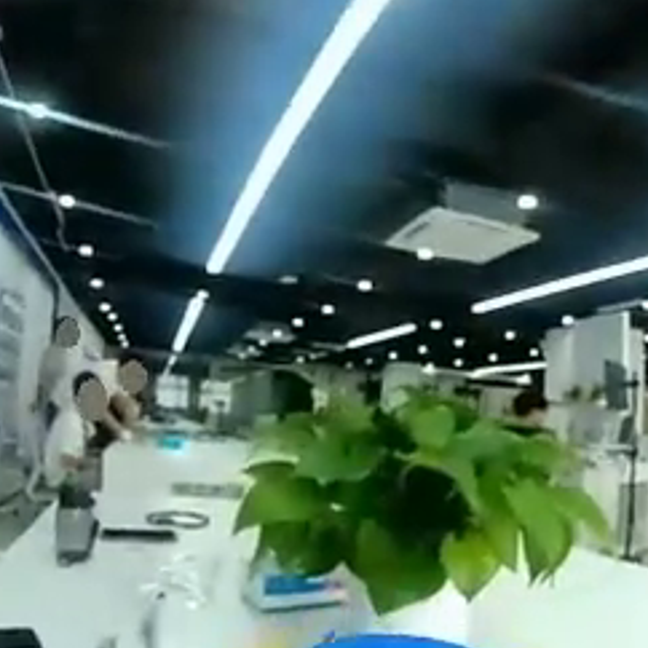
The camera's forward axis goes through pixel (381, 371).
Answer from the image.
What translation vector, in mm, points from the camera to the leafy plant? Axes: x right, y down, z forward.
(5, 105, 504)

